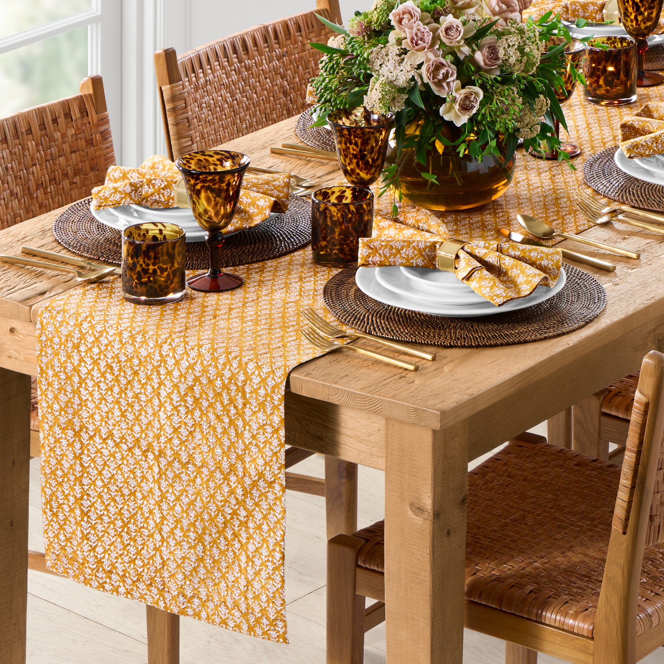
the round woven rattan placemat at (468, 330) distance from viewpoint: 2.38 meters
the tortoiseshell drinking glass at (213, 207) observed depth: 2.49 meters
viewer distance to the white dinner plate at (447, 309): 2.40 meters
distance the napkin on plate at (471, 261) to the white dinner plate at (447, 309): 0.08 meters
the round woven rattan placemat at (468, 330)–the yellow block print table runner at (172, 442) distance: 0.43 meters
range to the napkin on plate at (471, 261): 2.41 meters
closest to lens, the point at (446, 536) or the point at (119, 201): the point at (446, 536)
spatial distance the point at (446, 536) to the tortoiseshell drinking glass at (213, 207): 0.57 meters
